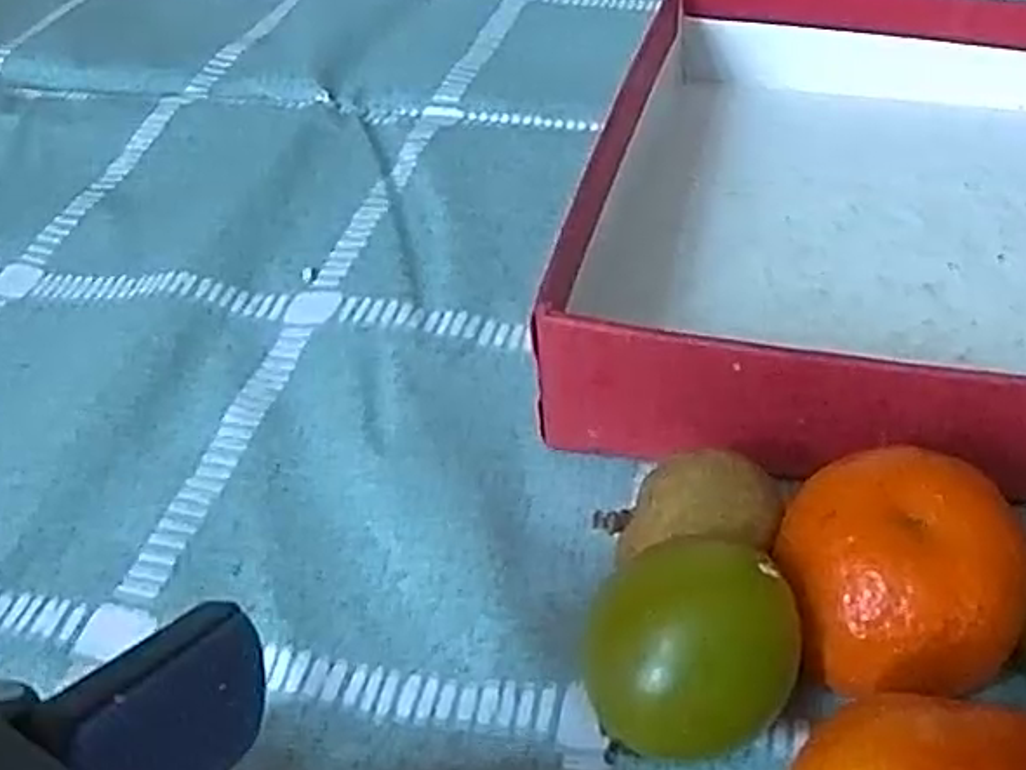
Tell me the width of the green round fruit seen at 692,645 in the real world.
3.2 centimetres.
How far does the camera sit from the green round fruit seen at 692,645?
18.3 centimetres.
